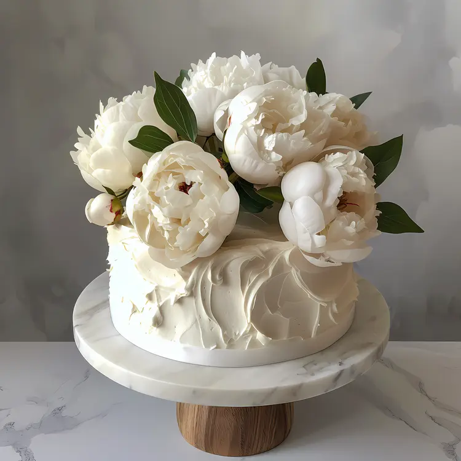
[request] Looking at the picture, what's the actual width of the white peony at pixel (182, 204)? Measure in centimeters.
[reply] I'd estimate 8.7cm.
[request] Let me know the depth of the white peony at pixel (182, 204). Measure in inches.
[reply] I'd say 25.5in.
